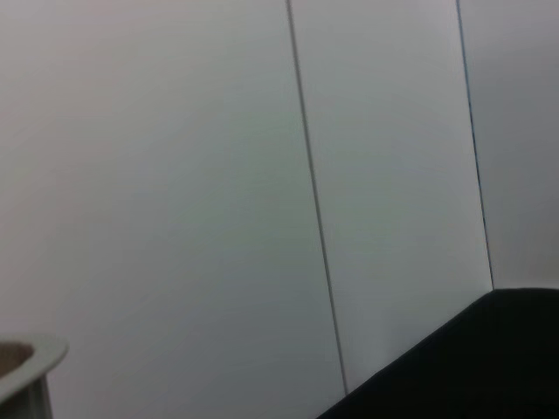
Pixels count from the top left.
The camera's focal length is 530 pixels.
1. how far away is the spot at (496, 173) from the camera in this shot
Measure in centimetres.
About 79.2 cm.
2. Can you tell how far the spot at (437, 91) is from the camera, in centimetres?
About 72.5 cm.
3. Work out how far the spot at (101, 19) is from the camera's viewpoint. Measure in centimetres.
About 36.8 cm.
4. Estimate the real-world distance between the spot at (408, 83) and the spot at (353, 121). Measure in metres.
About 0.147 m.
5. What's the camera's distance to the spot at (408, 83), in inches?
About 26.2 in.
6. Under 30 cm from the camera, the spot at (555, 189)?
No.
